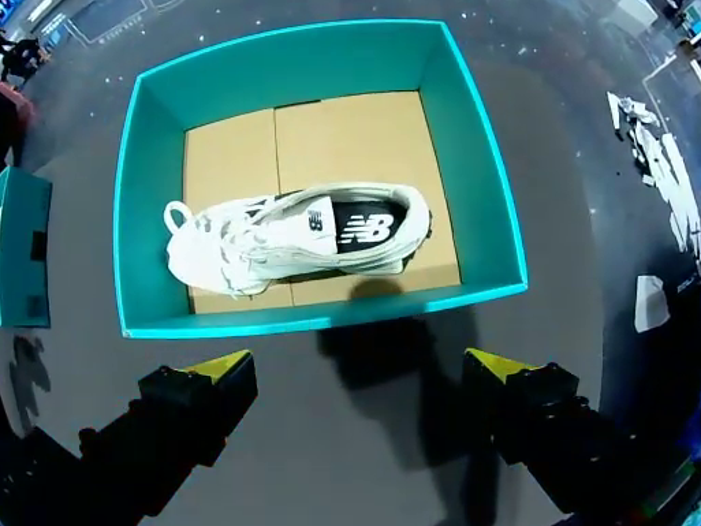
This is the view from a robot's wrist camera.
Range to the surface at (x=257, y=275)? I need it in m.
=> About 0.272 m.
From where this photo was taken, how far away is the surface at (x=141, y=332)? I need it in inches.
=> About 8.0 in.
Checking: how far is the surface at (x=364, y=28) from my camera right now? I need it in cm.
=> About 23.8 cm.
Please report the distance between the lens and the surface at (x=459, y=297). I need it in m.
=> About 0.211 m.
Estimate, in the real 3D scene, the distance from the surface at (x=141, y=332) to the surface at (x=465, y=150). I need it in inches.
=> About 14.3 in.
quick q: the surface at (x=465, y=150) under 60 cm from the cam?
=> Yes.
